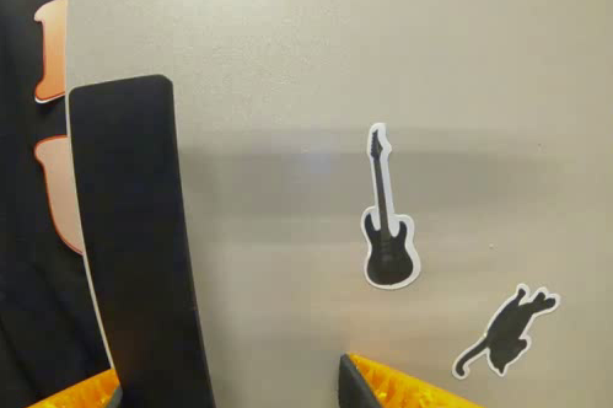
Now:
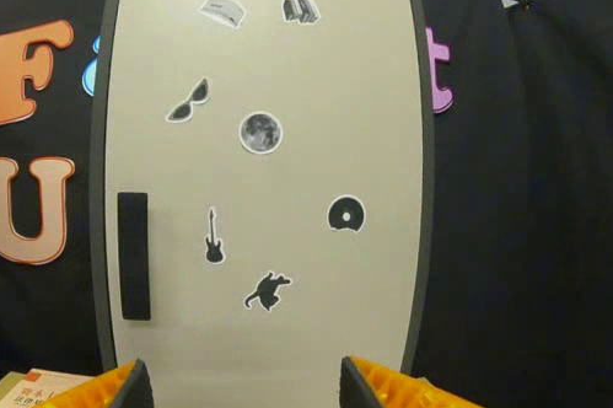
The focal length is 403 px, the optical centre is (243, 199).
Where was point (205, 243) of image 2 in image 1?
[359, 220]
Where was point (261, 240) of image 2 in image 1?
[498, 200]
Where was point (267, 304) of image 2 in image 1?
[501, 356]
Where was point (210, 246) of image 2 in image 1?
[373, 225]
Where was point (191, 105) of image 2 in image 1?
out of view
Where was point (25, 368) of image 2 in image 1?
hidden
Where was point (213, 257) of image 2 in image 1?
[381, 255]
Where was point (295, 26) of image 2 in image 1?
out of view
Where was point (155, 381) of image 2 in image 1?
out of view
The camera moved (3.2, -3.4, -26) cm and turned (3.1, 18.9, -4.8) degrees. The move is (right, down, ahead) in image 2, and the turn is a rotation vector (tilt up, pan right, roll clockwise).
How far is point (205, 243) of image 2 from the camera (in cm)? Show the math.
In image 1: (359, 220)
Lens distortion: too large to triangulate
Depth by eye ≈ 41.1 cm
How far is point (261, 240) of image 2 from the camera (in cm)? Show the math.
In image 1: (498, 200)
Lens distortion: too large to triangulate
Depth by eye ≈ 42.0 cm
